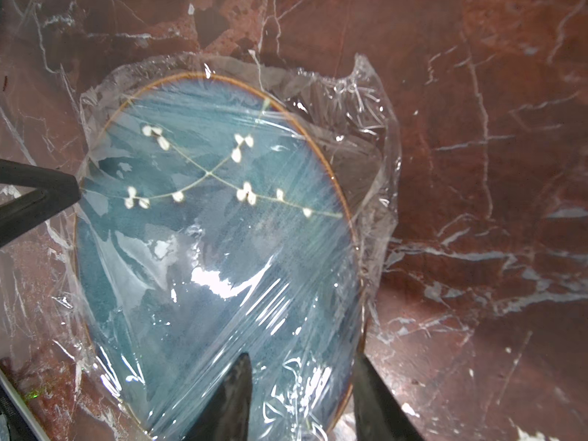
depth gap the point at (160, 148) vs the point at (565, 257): 6.2 cm
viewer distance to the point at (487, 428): 11.2 cm
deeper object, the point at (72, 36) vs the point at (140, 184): the point at (72, 36)
